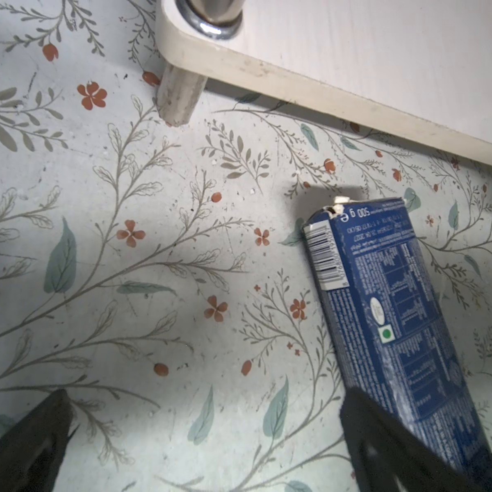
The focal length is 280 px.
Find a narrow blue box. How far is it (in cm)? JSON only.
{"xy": [398, 361], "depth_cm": 15.2}
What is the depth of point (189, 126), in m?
0.178
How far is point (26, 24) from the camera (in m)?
0.154
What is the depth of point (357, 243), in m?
0.163
